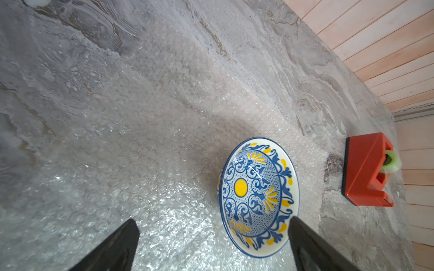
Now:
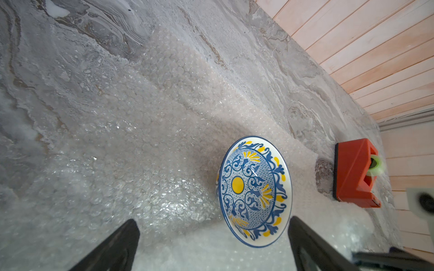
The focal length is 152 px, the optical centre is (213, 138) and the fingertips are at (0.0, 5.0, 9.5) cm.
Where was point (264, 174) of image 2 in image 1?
[269, 176]
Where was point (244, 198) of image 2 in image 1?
[247, 202]
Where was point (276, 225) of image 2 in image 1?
[281, 233]
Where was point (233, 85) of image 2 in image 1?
[237, 77]
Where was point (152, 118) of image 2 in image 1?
[148, 118]
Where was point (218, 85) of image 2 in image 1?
[221, 80]
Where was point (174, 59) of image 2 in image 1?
[172, 53]
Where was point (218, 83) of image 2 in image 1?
[221, 77]
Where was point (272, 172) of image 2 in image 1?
[278, 175]
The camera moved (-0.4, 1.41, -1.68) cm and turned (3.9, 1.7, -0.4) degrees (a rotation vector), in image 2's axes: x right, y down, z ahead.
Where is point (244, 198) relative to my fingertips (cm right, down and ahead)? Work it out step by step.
In image 1: (247, 202)
Lens distortion: small
Corrected for the turn = (247, 202) rotated by (-3.9, -1.7, 0.4) degrees = (243, 214)
Shift in y = 214 - 198 = 16 px
Pixels from centre = 214 - 138 = 76 px
Depth = (focal length * move down - pixels from centre * move ahead) / shift = (152 * 1.41 - 76 * (-1.68)) / 16 = (214.32 - (-127.68)) / 16 = 342 / 16 = 21.4 cm
Right of the camera ~ 4.3 cm
Down from the camera ~ 7.9 cm
From the fingertips = (right, down, depth) - fingertips = (4.3, 7.9, 21.4) - (0.0, 5.0, 9.5) = (4.3, 2.9, 11.9) cm
Between the fingers? no
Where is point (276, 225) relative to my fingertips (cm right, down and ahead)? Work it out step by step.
In image 1: (281, 233)
Lens distortion: small
Corrected for the turn = (281, 233) rotated by (-3.9, -1.7, 0.4) degrees = (278, 247)
Shift in y = 247 - 225 = 22 px
Pixels from centre = 247 - 138 = 109 px
Depth = (focal length * move down - pixels from centre * move ahead) / shift = (152 * 1.41 - 109 * (-1.68)) / 22 = (214.32 - (-183.12)) / 22 = 397.44 / 22 = 18.1 cm
Right of the camera ~ 7.5 cm
Down from the camera ~ 9.8 cm
From the fingertips = (right, down, depth) - fingertips = (7.5, 9.8, 18.1) - (0.0, 5.0, 9.5) = (7.5, 4.8, 8.6) cm
Between the fingers? no
